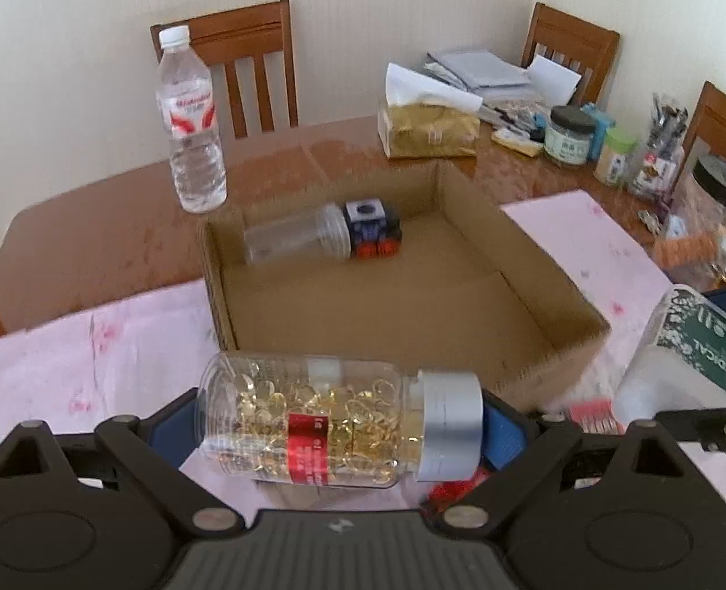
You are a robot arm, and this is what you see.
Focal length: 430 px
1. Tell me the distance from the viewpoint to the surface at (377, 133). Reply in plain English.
I'd estimate 621 mm.
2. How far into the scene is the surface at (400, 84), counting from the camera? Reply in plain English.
512 mm.
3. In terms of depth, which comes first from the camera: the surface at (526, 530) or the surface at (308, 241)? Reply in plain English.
The surface at (526, 530) is closest.
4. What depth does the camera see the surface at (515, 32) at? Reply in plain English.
Roughly 1321 mm from the viewpoint.
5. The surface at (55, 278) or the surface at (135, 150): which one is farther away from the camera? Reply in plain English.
The surface at (135, 150) is the farther one.
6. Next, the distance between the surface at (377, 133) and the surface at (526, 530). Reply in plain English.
About 632 mm apart.
